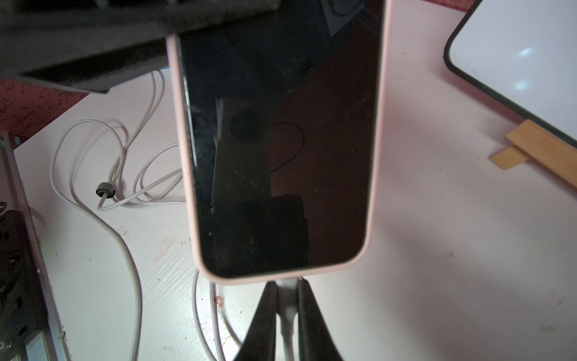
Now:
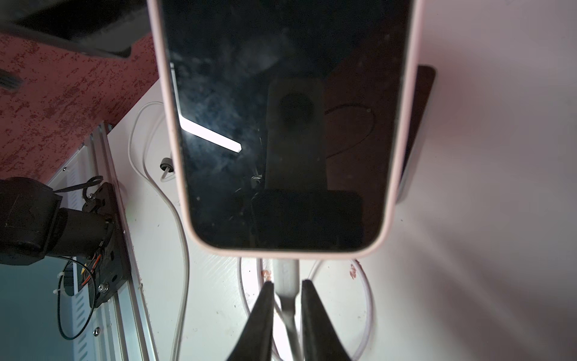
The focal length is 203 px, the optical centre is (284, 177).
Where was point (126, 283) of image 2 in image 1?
[40, 334]
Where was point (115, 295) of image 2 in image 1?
[22, 352]
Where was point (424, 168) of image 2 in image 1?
hidden
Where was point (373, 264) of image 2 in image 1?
[315, 280]
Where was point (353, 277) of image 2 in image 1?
hidden
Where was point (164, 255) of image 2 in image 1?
[98, 293]
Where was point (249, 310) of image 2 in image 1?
[201, 339]
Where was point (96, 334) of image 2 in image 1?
out of view
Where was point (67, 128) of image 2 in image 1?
out of view
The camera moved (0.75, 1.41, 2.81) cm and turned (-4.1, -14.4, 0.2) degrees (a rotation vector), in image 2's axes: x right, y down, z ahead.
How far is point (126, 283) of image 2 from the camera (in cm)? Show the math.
Same point in image 1: (40, 334)
Lens distortion: small, but non-square pixels can throw off triangulation
Depth ≈ 29.6 cm
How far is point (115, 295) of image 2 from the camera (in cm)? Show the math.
Same point in image 1: (22, 352)
Lens distortion: small, but non-square pixels can throw off triangulation
Depth ≈ 29.6 cm
